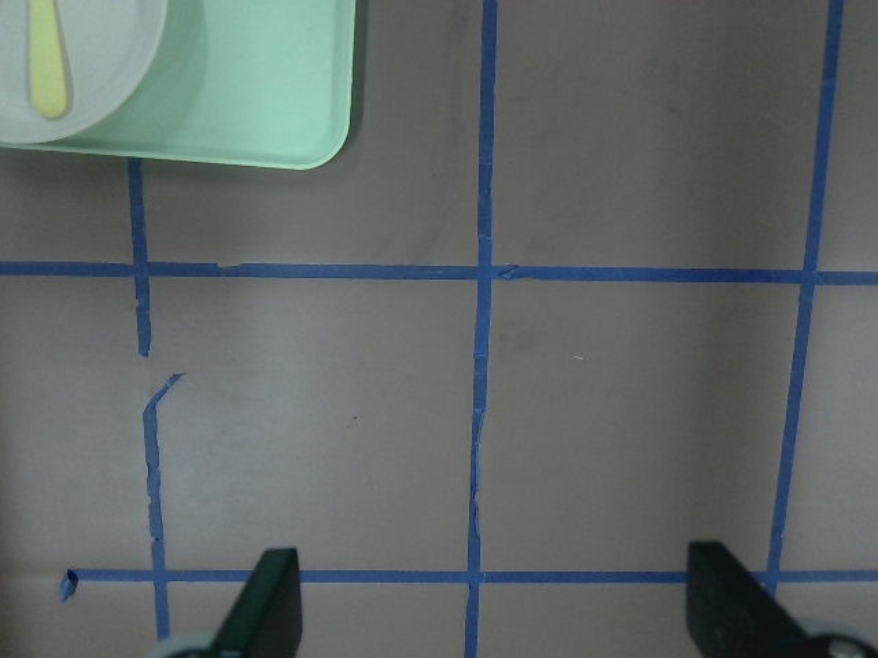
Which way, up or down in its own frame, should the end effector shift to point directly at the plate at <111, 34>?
up
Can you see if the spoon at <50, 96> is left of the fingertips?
Yes.
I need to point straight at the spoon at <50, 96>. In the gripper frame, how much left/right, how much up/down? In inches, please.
left by 10.8; up by 7.3
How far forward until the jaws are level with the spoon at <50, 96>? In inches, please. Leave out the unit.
10.9
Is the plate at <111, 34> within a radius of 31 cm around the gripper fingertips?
No.
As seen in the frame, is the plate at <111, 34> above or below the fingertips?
Above.
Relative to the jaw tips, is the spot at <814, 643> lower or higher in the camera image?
Lower.
